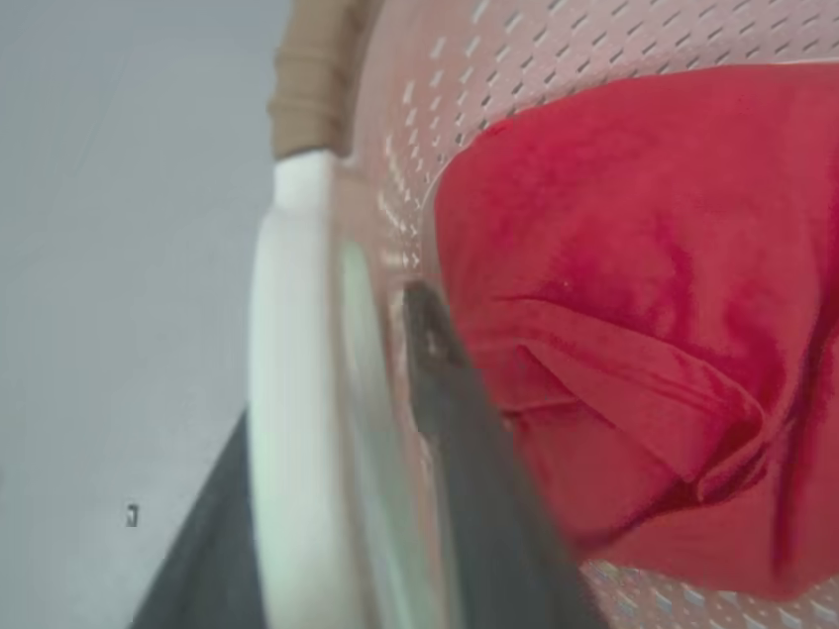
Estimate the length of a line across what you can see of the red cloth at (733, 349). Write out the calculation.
Real size ≈ 21.9 cm
Endpoints: (725, 69), (741, 591)
Size in the image = √((741 - 725)² + (591 - 69)²) = 522 px
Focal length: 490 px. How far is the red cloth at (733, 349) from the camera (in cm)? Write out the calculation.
Depth = focal length × real size / size in the image = 490 × 21.9 / 522 = 20.6 cm
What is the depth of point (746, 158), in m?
0.199
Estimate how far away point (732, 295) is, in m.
0.192
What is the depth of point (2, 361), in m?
0.245
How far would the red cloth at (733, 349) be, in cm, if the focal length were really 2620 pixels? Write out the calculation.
Depth = focal length × real size / size in the image = 2620 × 21.9 / 522 = 109.9 cm
